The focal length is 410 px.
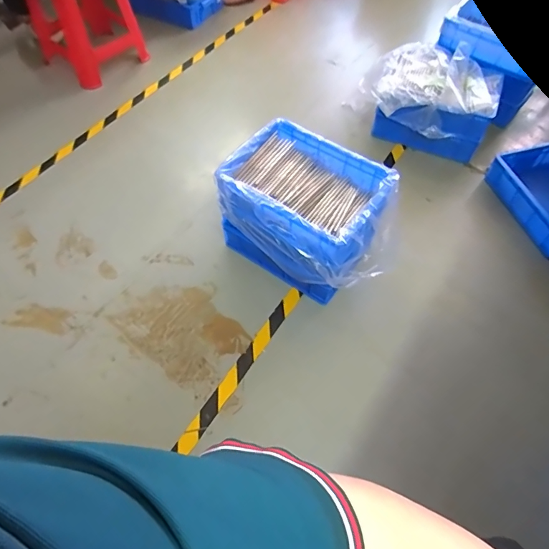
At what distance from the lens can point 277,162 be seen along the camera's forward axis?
116.2 centimetres

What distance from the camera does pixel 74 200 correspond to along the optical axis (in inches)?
57.49

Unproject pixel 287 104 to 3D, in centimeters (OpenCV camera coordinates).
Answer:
(5.5, -70.4, 171.9)

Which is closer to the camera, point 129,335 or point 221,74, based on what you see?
point 129,335

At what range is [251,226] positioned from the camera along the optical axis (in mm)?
1136

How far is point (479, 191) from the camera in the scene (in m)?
1.445

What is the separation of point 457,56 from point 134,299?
4.396 feet

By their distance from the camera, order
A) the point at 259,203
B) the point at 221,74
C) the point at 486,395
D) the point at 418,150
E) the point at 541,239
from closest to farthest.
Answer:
the point at 259,203, the point at 486,395, the point at 541,239, the point at 418,150, the point at 221,74

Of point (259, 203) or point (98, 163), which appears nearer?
point (259, 203)

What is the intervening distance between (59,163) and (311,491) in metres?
1.633

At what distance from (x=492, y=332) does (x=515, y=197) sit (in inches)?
18.52

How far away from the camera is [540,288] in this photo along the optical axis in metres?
1.293

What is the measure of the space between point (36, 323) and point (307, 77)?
55.21 inches

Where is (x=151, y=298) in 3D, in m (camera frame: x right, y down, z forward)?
(-0.368, 0.072, 1.241)

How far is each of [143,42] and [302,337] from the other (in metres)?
1.459

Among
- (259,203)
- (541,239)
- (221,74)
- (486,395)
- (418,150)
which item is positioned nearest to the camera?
(259,203)

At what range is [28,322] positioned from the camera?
3.894 feet

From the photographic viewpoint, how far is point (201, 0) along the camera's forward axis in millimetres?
1880

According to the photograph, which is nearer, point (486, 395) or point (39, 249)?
point (486, 395)

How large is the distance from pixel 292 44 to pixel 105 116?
0.867 meters

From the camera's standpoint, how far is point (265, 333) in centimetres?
117.0

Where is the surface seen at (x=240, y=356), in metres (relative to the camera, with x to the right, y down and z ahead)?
(-0.094, 0.227, 1.143)

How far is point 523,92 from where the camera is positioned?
1445 millimetres
